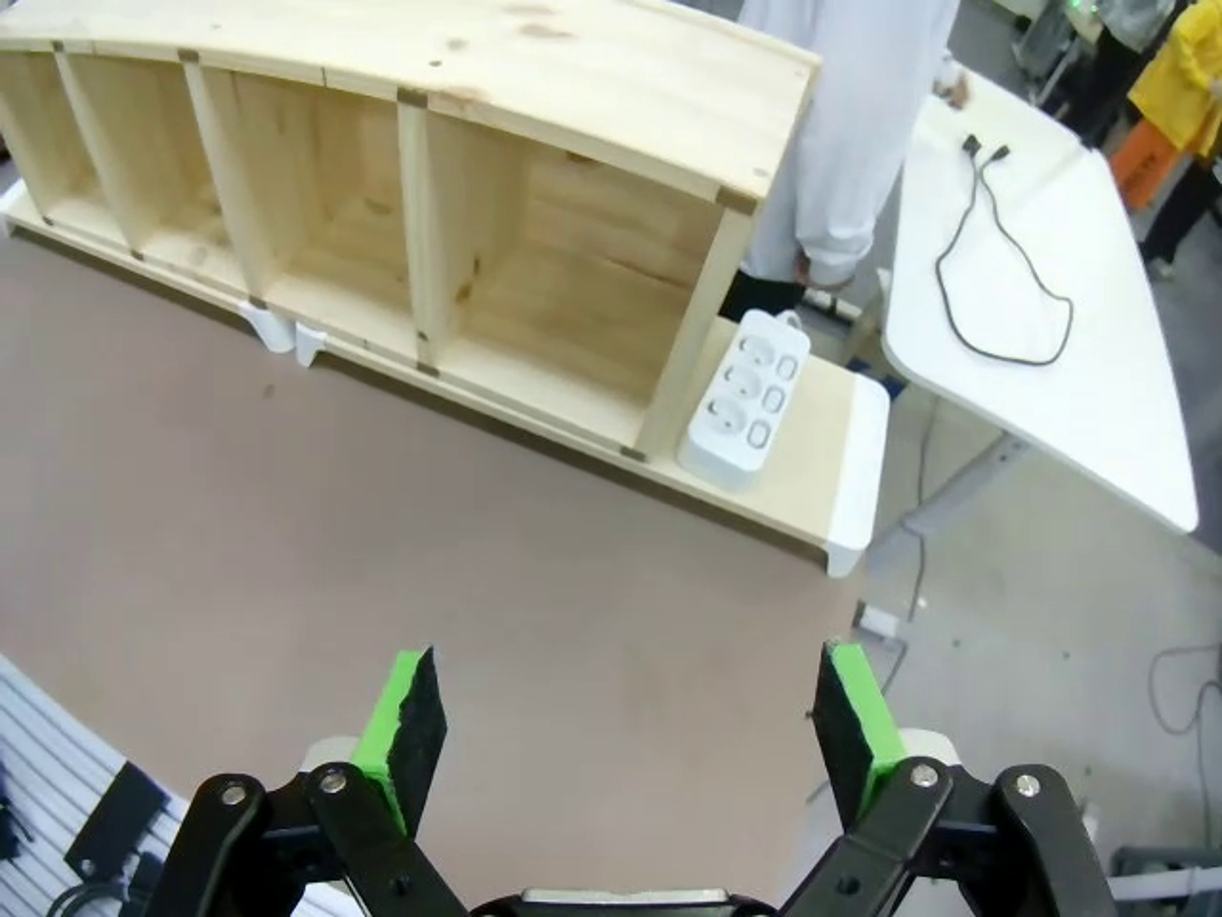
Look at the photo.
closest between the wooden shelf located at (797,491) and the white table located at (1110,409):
the wooden shelf
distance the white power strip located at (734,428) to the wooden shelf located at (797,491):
0.085 m
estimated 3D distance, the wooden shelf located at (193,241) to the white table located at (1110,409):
1.202 m
